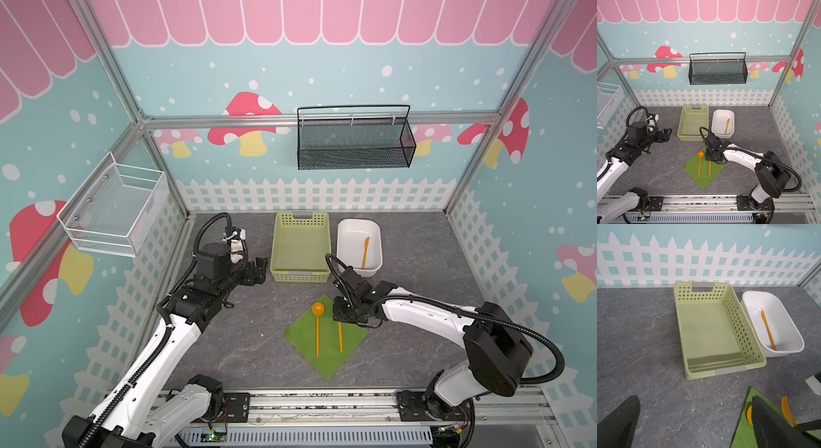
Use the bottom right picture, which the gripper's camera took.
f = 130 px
To grasp the pale yellow-green perforated basket at pixel (707, 330), the jaws have to slide right.
Looking down the gripper's axis, the fingertips are behind the pale yellow-green perforated basket at pixel (707, 330) by 33 cm.
